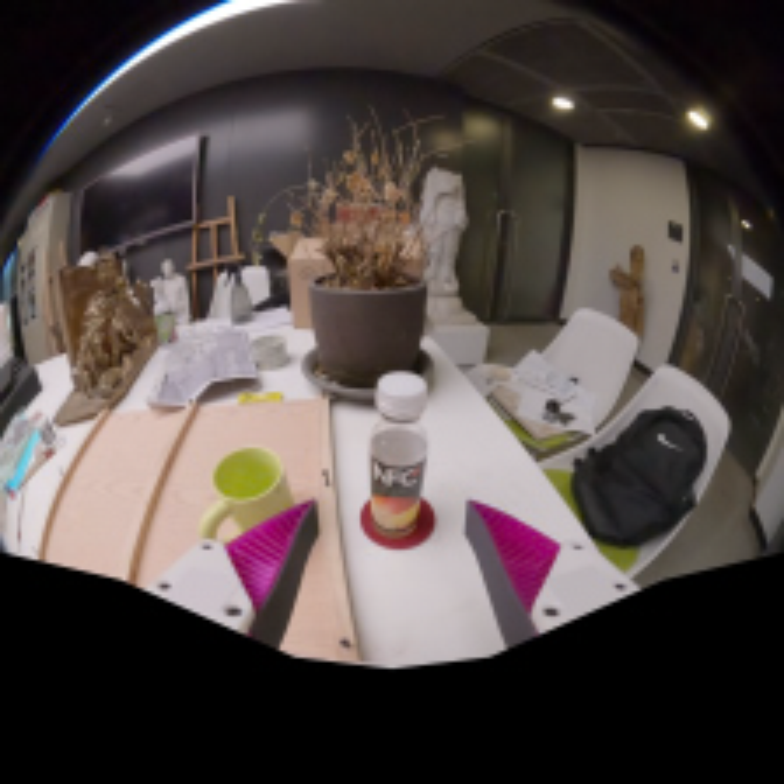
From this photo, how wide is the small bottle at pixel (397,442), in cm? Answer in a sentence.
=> A grasp on the small bottle at pixel (397,442) requires a jaw opening of about 4.7 centimetres.
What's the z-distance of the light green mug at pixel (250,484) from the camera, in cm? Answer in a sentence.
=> The z-distance from the camera to the light green mug at pixel (250,484) is 31.7 centimetres.
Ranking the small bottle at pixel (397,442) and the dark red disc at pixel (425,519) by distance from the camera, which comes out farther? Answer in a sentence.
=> Between the dark red disc at pixel (425,519) and the small bottle at pixel (397,442), the one that lies farther from the camera is the dark red disc.
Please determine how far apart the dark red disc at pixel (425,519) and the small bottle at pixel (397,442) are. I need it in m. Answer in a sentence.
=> The distance separating the dark red disc at pixel (425,519) and the small bottle at pixel (397,442) is roughly 0.146 metres.
